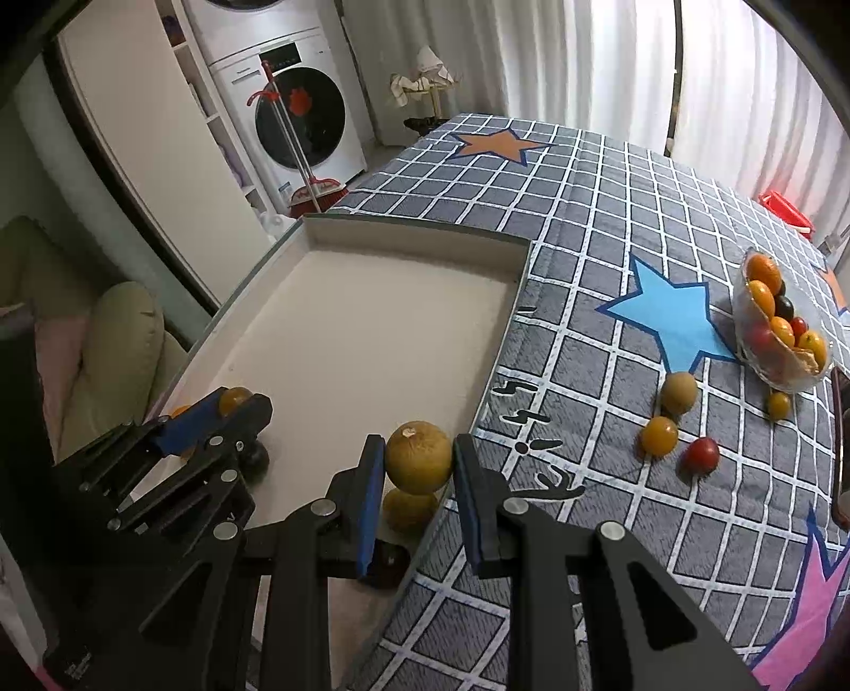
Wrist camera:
**Going to the brownish-yellow round fruit at (x=417, y=461) after the yellow fruit at (x=680, y=385), would the gripper head right or left?**
Left

**Mirror this picture across its horizontal midline: is the yellow fruit at (x=680, y=385) now left or right of centre?**
Right

